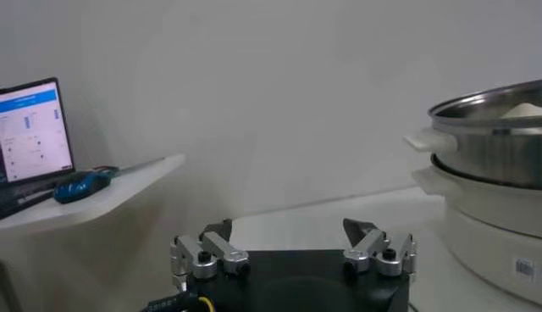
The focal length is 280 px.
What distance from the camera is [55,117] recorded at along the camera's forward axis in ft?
2.123

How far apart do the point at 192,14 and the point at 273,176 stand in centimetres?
43.9

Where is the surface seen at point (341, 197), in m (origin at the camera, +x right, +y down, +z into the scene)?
(0.177, 0.102, 0.724)

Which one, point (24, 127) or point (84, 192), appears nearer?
point (84, 192)

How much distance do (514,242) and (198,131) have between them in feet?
2.106

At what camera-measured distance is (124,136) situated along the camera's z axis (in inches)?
29.31

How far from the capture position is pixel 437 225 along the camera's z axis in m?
0.506

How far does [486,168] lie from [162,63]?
68.6cm

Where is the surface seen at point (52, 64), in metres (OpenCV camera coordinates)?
(-0.575, -0.244, 0.717)

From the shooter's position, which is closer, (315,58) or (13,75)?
(315,58)

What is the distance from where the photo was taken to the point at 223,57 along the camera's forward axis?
671 mm

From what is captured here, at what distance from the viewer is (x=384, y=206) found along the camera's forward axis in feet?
2.060

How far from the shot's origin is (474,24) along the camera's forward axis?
60.0 cm

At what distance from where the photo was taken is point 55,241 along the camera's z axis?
0.857 meters

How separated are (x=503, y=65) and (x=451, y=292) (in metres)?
0.535

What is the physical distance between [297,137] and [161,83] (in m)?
0.370

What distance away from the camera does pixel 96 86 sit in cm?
71.9

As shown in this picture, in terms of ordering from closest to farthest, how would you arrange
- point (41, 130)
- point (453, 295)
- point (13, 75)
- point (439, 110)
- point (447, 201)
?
1. point (453, 295)
2. point (447, 201)
3. point (439, 110)
4. point (41, 130)
5. point (13, 75)

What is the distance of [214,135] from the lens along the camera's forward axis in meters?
0.719

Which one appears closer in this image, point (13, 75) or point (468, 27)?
point (468, 27)

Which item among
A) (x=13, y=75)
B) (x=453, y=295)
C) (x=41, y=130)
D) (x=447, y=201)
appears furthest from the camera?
(x=13, y=75)

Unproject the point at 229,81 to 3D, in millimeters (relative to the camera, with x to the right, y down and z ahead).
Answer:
(-110, -188, 683)

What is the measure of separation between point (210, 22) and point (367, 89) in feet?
1.327
